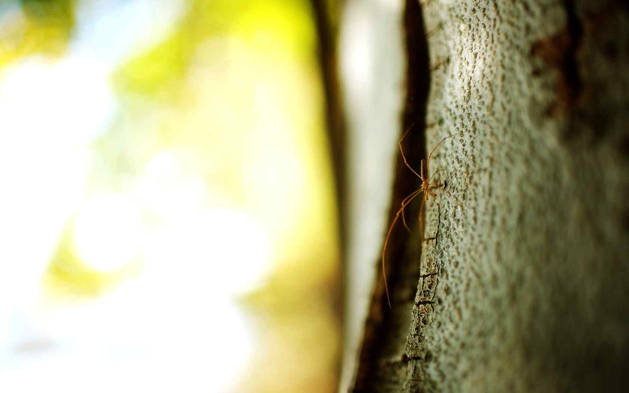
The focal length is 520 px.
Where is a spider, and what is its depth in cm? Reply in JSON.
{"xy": [412, 196], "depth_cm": 21.5}
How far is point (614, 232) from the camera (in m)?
0.12
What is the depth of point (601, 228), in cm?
12.1
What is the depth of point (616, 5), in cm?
12.1
